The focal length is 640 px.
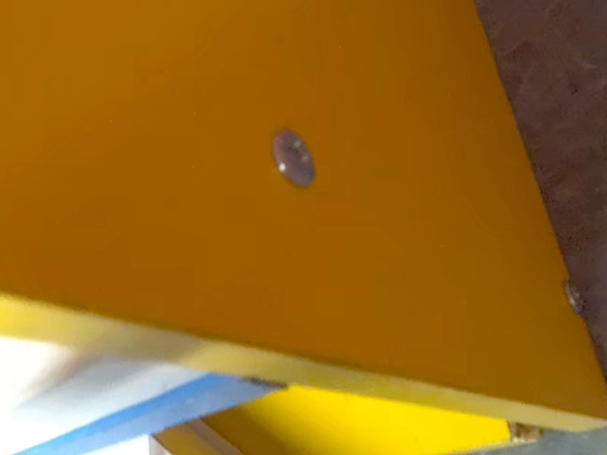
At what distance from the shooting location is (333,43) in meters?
0.156

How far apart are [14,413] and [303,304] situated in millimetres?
66

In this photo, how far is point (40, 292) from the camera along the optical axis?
2.62 inches

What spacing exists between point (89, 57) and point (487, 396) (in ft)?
0.350

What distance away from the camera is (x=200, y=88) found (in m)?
0.107

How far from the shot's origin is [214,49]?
114 mm

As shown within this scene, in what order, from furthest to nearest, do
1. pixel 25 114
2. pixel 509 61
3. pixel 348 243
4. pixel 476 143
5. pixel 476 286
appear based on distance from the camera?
1. pixel 509 61
2. pixel 476 143
3. pixel 476 286
4. pixel 348 243
5. pixel 25 114

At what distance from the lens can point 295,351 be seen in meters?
0.100

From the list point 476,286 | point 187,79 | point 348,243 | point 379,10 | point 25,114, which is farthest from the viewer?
point 379,10

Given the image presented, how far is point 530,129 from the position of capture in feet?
0.818

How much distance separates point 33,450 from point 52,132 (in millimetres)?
97

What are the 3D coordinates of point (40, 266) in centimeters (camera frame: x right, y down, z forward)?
(-3.0, 0.4, 6.8)

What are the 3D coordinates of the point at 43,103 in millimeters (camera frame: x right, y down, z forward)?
(-33, -15, 77)

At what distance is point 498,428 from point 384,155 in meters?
0.105

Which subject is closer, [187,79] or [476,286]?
[187,79]

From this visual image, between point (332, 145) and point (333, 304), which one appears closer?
point (333, 304)

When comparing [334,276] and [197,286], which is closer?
[197,286]

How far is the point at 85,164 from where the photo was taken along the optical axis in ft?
0.261

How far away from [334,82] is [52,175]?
8.6cm

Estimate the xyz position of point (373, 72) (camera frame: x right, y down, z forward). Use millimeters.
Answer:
(15, -35, 168)

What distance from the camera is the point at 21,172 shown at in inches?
2.78

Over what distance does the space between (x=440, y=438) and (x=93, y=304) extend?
0.179 m

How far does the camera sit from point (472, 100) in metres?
0.222
